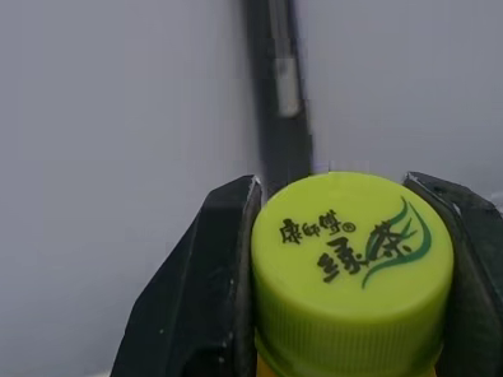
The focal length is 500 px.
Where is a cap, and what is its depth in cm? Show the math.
Pixel: (352, 254)
Endpoints: (255, 287), (448, 287)
Size in the image = 448 - 255 = 193 px
Real size ~ 2.7 cm
Distance from the camera = focal length * real size / size in the image = 500 * 2.7 / 193 = 7.0 cm
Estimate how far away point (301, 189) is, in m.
0.084
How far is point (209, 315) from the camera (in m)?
0.062
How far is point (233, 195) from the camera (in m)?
0.082
